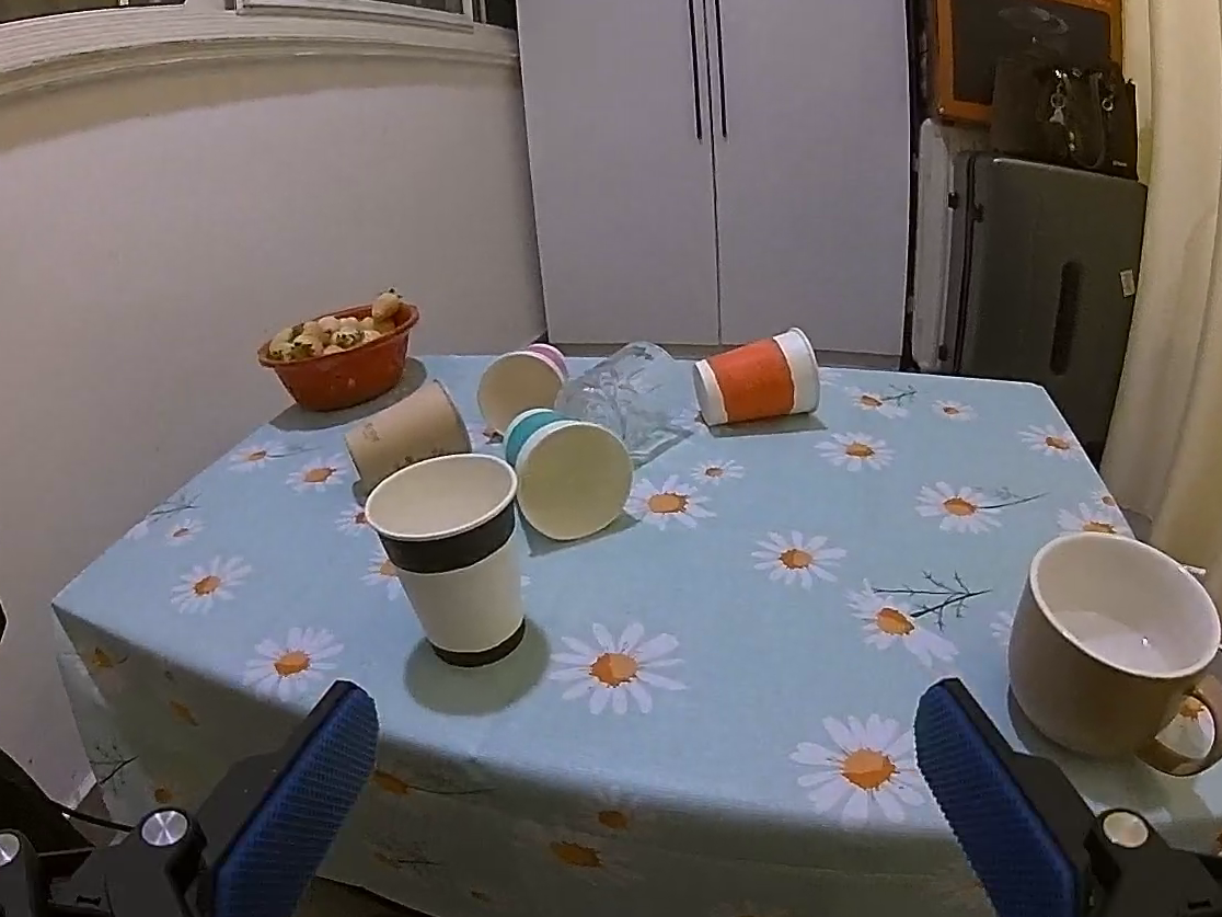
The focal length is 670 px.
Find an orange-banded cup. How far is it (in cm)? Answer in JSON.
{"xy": [757, 380], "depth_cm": 51.9}
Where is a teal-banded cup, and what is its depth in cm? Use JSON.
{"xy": [565, 470], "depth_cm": 40.8}
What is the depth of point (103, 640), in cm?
36.7
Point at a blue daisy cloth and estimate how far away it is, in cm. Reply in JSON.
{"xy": [760, 632], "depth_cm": 34.3}
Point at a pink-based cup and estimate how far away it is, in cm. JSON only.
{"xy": [519, 382], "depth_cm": 53.3}
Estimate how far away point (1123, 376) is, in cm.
104.2
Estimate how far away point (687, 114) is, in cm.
149.5
